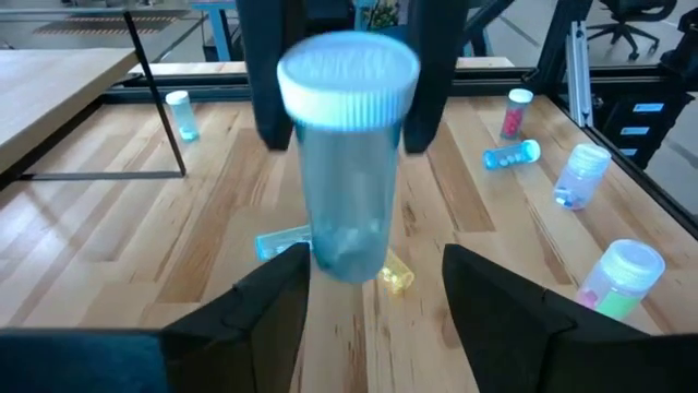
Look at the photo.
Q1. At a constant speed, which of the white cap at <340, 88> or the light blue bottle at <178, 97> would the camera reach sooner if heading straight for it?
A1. The white cap

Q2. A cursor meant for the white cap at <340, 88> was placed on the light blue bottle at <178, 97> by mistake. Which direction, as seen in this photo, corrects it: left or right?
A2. Right

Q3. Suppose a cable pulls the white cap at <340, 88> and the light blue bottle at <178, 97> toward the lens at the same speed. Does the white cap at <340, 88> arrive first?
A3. Yes

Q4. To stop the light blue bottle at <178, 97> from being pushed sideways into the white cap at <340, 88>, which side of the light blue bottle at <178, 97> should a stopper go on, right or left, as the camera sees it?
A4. Right

